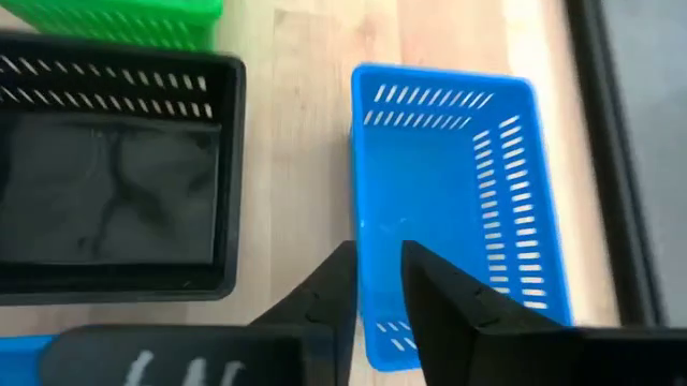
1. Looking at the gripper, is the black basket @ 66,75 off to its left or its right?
left
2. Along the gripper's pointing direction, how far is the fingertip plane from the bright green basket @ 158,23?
3.4 in
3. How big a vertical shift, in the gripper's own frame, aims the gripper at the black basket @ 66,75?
up by 2.0 in
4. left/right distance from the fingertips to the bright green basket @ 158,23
left by 3.9 in
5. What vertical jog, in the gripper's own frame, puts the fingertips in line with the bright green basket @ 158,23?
up by 2.9 in
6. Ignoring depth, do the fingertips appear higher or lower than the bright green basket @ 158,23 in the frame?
lower
